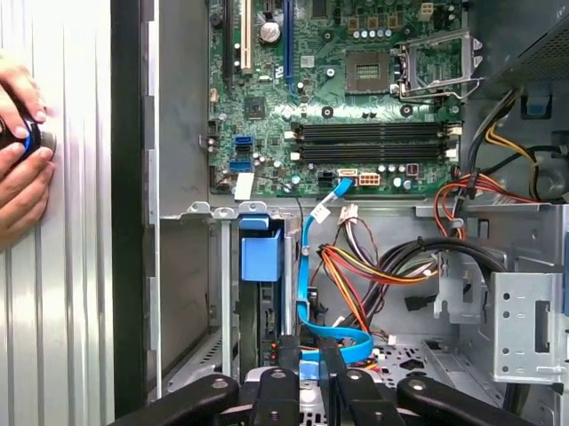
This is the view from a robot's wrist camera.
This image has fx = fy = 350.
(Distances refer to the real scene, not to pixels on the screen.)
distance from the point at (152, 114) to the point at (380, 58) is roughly 0.231 m
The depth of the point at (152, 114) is 0.209 m.
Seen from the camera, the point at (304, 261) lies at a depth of 0.292 m.
